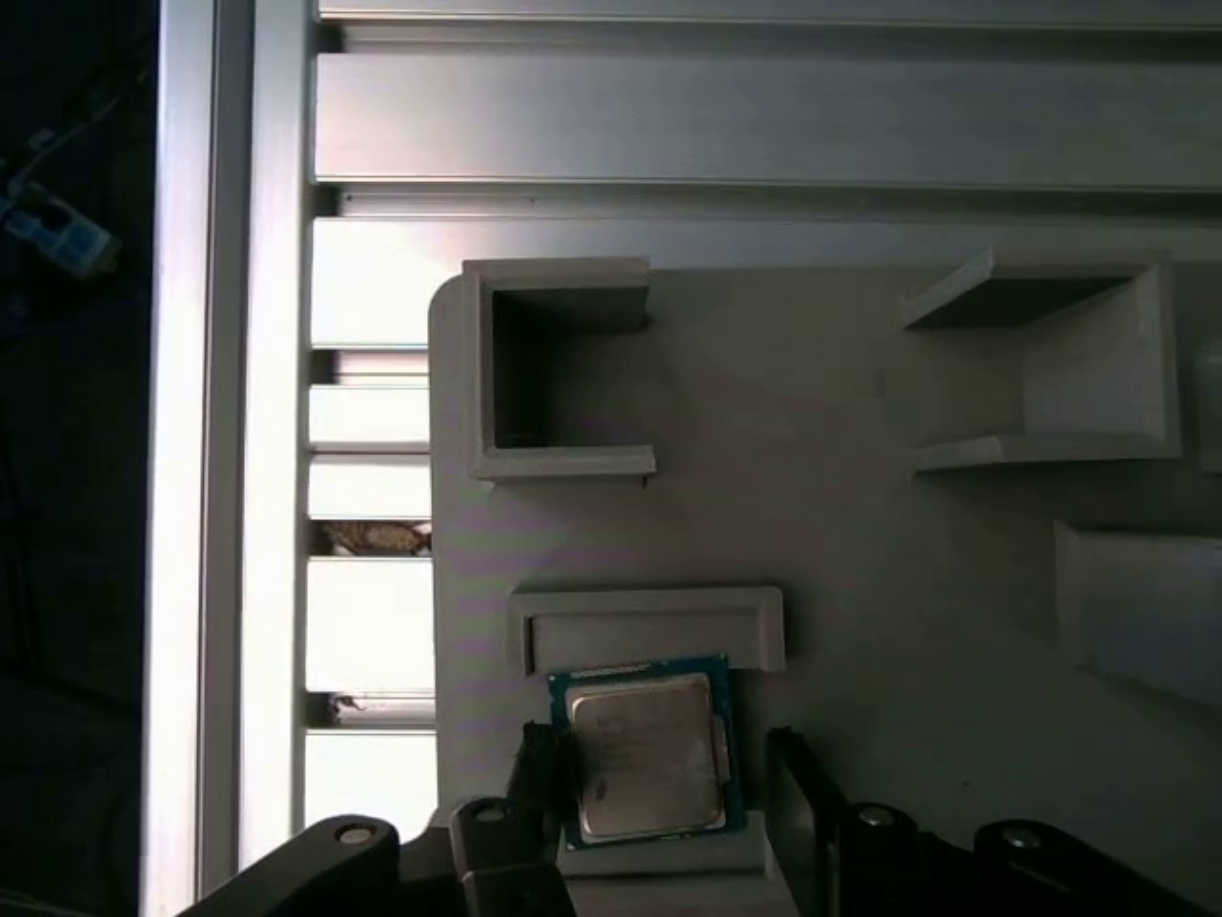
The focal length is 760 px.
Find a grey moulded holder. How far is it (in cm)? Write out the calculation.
Location: (1089, 319)
Edges: (1034, 252), (1045, 460)
Size in pixels = √((1045 - 1034)² + (460 - 252)²) = 208 px
True size ≈ 3.7 cm
Distance from the camera = focal length × true size / size in pixels = 760 × 3.7 / 208 = 13.5 cm
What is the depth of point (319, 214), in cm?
18.0
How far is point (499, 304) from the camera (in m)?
0.141
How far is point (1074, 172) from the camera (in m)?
0.180
